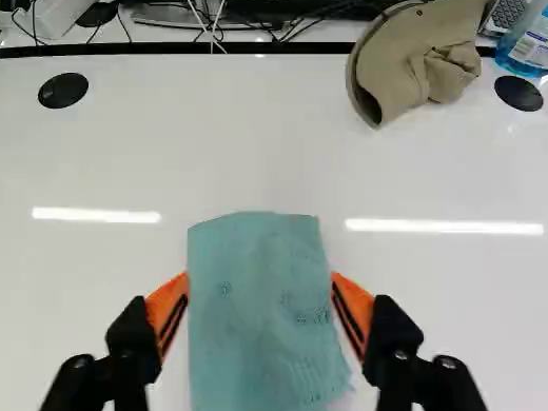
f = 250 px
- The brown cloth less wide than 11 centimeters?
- nope
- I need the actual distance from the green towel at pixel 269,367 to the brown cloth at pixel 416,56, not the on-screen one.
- 53.0 centimeters
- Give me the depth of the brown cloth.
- 41.8 centimeters
